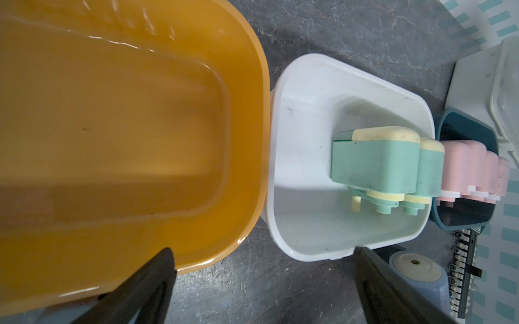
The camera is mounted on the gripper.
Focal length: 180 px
quick one: wrist camera frame, up or down for the fingers to point at the white bin at (328, 98)
Reply in plain English. Shift up, then it points at the white bin at (328, 98).
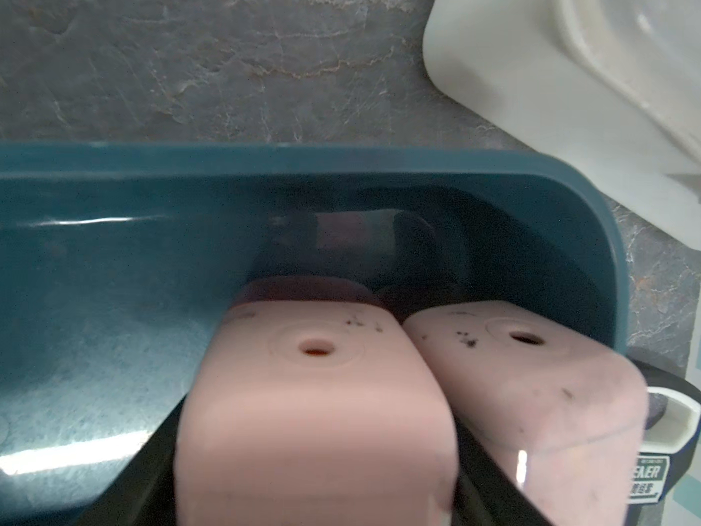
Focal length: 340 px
quick one: wrist camera frame, up or down for the fingers to point at the dark blue bin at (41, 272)
Reply in plain English. Shift up, then it points at the dark blue bin.
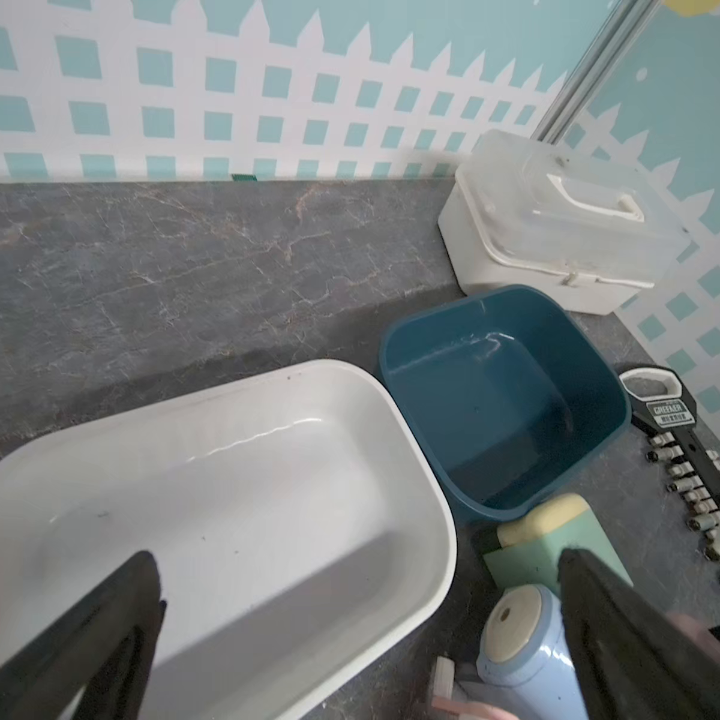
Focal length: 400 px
quick one: wrist camera frame, up or down for the fingers to point at the white bin at (555, 221)
Reply in plain English. Shift up, then it points at the white bin at (555, 221).
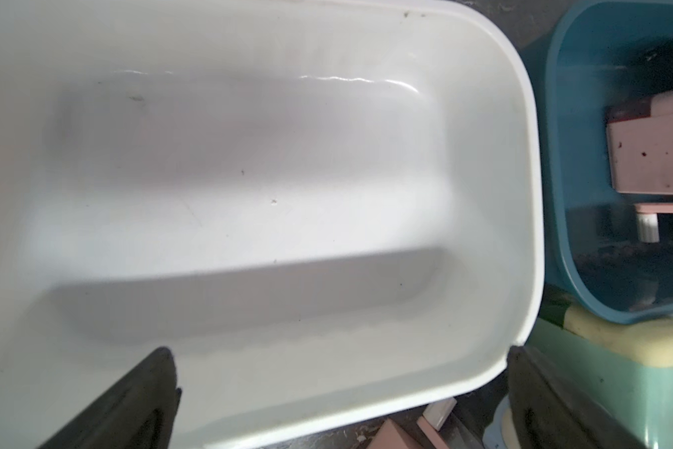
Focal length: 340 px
quick one: wrist camera frame, up or down for the fingers to point at the white bin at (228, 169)
Reply in plain English. Shift up, then it points at the white bin.
